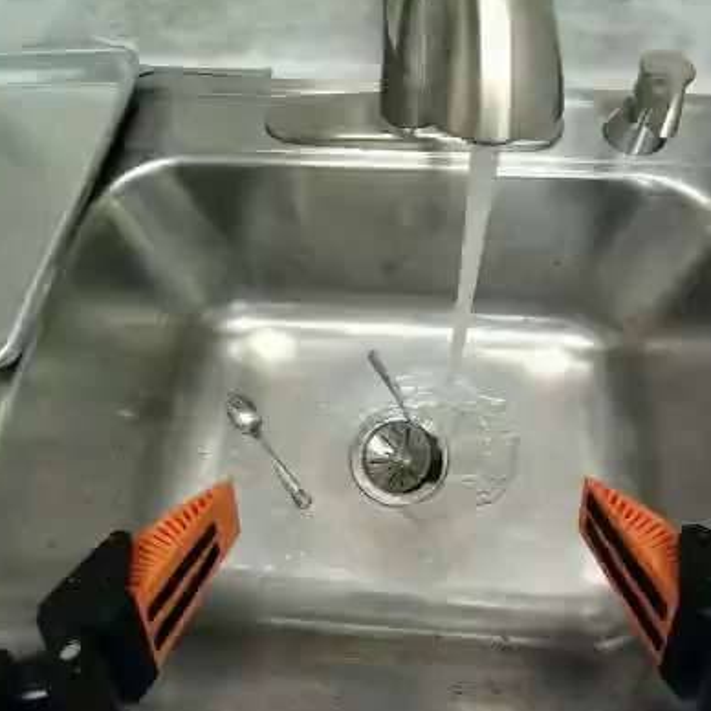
The span of the drain at [398, 462] from edge to edge is 0.113 meters.
The estimated depth of the drain at [398, 462] from the camera is 0.510 meters.
